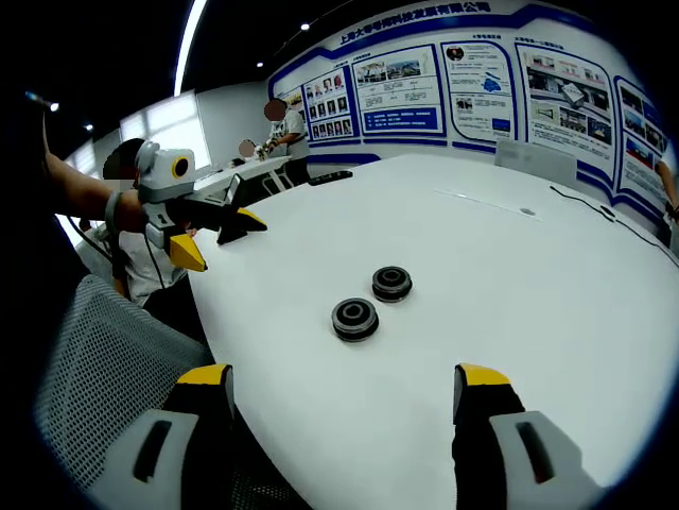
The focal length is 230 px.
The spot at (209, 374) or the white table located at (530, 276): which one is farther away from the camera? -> The white table located at (530, 276).
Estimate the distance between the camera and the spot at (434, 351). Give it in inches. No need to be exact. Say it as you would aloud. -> Seven inches.
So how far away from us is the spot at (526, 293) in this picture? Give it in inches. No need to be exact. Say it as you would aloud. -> Eight inches.
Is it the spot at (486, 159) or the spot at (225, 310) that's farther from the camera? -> The spot at (486, 159).
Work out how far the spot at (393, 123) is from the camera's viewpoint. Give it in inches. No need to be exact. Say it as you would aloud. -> Eighty-five inches.
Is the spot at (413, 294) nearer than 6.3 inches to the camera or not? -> No.
